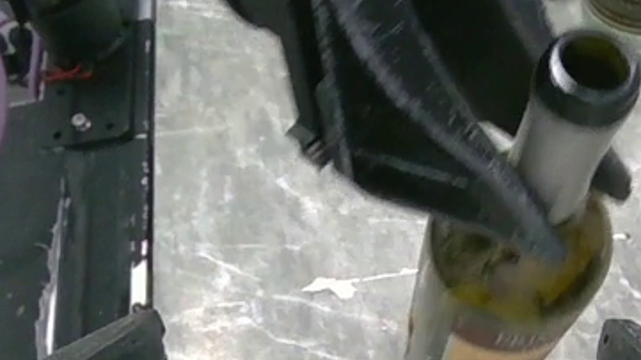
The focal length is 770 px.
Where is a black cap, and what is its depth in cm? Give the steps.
Position in the image: (588, 75)
Opposite edges: (543, 55), (637, 102)
Size in pixels = √((637 − 543)² + (102 − 55)²) = 105 px
Actual size ≈ 2.8 cm
Distance = focal length × actual size ÷ size in pixels = 770 × 2.8 ÷ 105 = 20.5 cm
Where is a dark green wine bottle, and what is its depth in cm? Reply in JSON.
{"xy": [499, 300], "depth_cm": 29.4}
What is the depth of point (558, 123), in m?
0.21
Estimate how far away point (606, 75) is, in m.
0.21
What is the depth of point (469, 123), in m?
0.24
